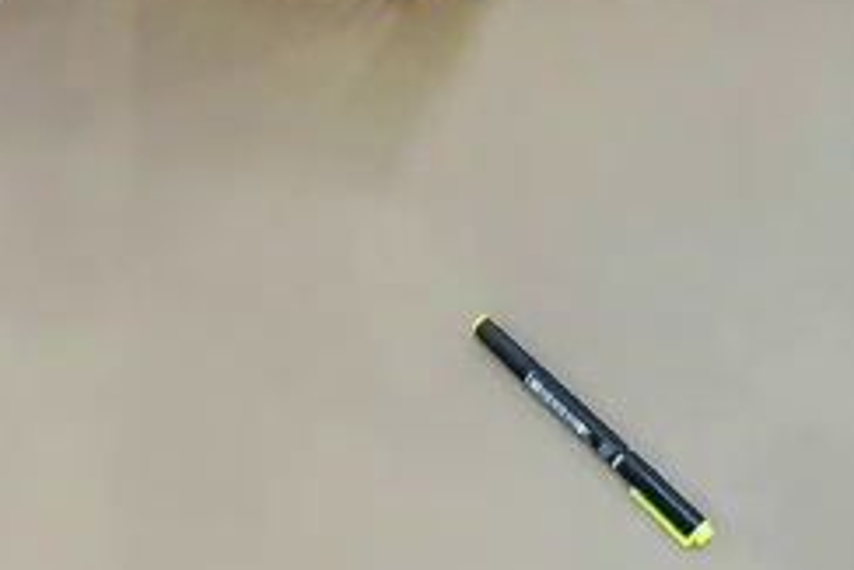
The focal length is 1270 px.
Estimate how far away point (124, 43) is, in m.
0.624
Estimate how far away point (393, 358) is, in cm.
54.1
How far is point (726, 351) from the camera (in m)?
0.530
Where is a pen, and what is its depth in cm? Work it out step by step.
Location: (631, 466)
Endpoints: (478, 319), (703, 544)
Span in pixels = √((703 - 478)² + (544 - 319)²) = 318 px
Physical span ≈ 13.4 cm
Depth = focal length × physical span / span in pixels = 1270 × 13.4 / 318 = 53.5 cm
